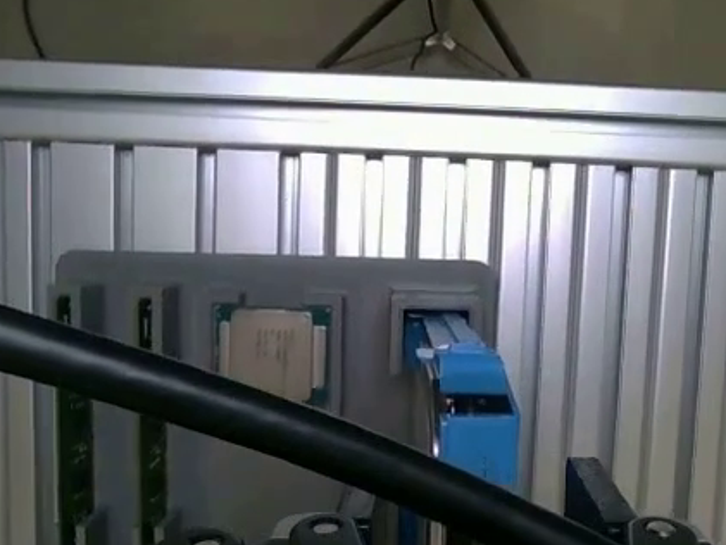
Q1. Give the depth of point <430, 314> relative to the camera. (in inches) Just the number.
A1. 11.3

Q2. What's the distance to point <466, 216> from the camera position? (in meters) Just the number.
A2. 0.324

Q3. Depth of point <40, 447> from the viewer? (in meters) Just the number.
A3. 0.344

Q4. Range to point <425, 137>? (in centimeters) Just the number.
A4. 32.4

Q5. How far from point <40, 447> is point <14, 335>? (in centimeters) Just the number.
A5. 31.1

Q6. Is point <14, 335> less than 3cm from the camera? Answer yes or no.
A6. no

